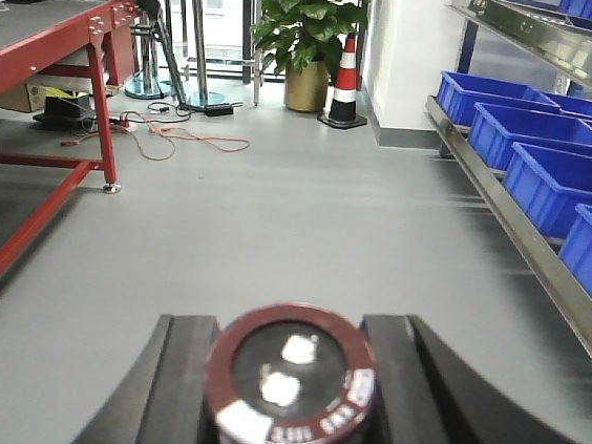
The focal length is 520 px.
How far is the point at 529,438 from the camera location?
0.258 feet

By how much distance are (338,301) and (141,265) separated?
28.81 inches

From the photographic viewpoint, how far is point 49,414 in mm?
1356

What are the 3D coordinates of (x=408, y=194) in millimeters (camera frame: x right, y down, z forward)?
(531, -129, 2452)

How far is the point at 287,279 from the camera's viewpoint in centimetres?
186.6

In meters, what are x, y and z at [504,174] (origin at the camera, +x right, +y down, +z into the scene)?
(0.749, -0.171, 1.886)

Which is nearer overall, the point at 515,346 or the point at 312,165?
the point at 515,346

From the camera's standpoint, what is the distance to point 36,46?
1.593 metres

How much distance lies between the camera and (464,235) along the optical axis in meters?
2.176

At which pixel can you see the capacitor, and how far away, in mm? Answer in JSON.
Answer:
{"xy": [291, 392], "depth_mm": 92}

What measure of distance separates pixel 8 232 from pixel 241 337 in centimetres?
221.7

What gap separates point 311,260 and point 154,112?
172.9 centimetres

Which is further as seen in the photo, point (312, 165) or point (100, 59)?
point (312, 165)

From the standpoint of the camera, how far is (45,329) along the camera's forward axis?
1611mm

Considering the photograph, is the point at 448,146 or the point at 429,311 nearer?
the point at 429,311

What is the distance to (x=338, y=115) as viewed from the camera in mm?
3138

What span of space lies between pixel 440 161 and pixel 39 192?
6.483 ft

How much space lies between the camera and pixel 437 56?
8.663 feet
